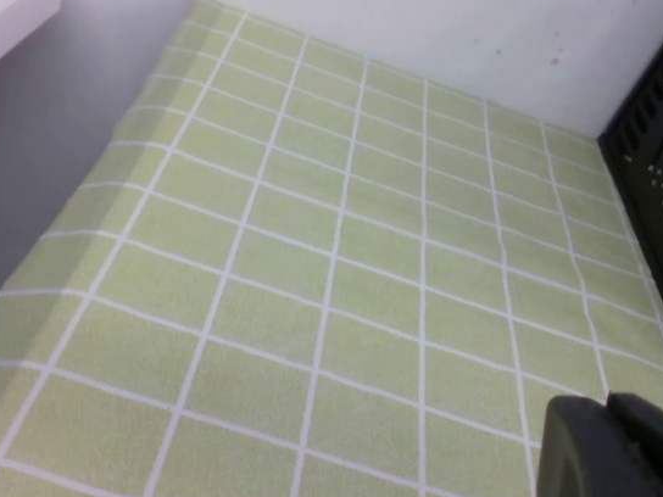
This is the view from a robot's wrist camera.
further back: the spot at pixel column 151, row 379 or the spot at pixel column 503, row 257:
the spot at pixel column 503, row 257
further back: the spot at pixel column 356, row 251 or the spot at pixel column 146, row 366:
the spot at pixel column 356, row 251
further back: the spot at pixel column 646, row 4 or the spot at pixel column 588, row 257:
the spot at pixel column 646, row 4
the spot at pixel column 228, row 32 distance to camera:
54.7 cm
the spot at pixel column 646, row 4 to the spot at pixel column 503, row 257 dist:
26.1 cm
